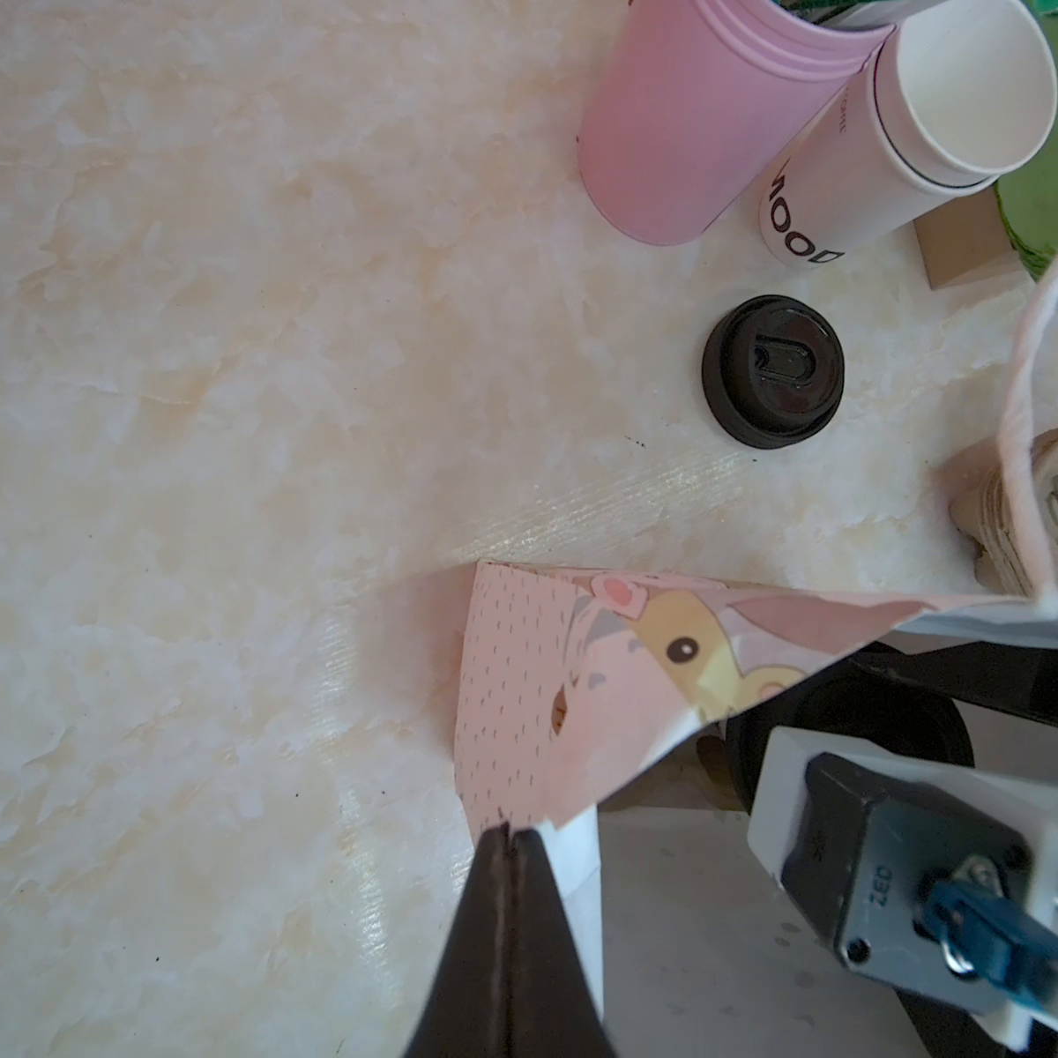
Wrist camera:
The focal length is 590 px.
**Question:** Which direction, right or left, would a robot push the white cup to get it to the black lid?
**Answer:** left

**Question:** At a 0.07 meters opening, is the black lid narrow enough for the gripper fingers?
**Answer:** no

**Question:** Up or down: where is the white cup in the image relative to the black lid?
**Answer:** up

